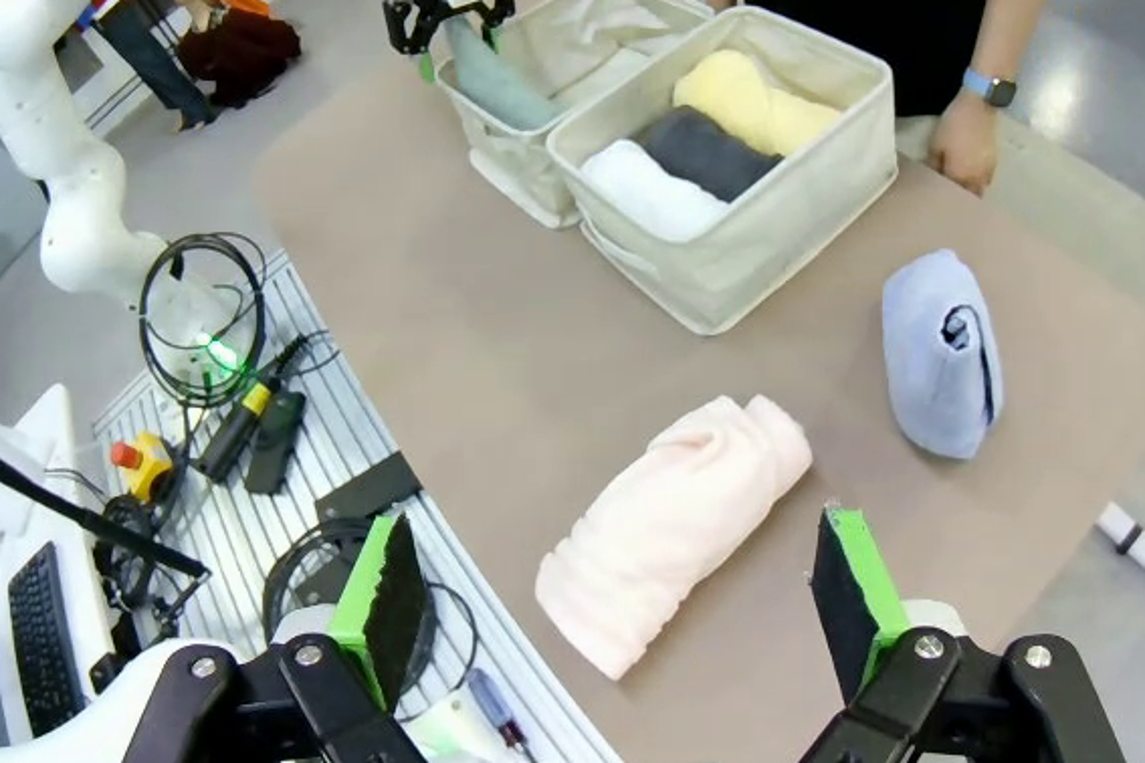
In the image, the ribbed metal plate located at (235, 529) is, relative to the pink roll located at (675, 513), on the left.
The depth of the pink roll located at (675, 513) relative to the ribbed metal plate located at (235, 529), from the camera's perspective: closer.
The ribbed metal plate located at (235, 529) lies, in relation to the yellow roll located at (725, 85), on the left side of it in the image.
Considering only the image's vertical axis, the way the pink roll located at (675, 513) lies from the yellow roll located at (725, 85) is down.
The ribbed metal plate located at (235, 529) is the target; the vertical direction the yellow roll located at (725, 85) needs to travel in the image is down.
